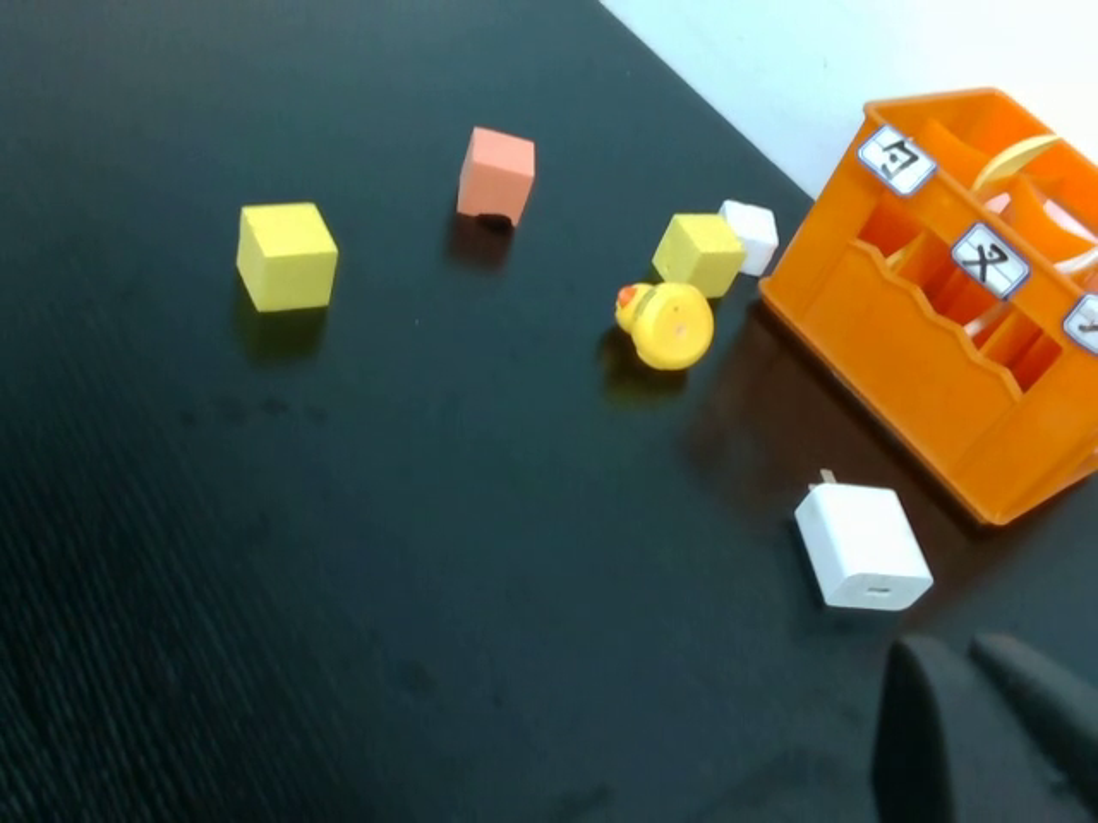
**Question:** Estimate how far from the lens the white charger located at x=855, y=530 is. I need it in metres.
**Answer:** 0.492 metres

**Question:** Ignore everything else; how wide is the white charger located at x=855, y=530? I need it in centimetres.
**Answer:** 5.0 centimetres

